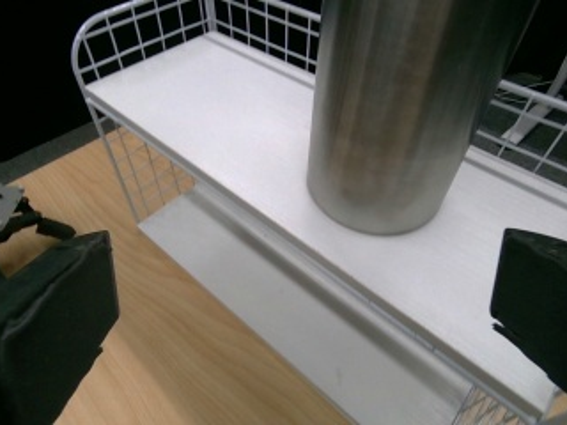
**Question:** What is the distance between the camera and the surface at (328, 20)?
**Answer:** 17.2 centimetres.

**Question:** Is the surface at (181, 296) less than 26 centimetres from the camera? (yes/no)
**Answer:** No.

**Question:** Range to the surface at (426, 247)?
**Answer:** About 22.6 centimetres from the camera.

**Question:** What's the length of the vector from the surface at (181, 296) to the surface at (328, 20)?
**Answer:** The distance is about 33.7 centimetres.

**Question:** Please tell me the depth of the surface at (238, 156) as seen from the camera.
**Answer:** Around 27.4 centimetres.

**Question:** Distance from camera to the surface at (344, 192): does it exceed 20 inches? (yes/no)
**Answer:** No.

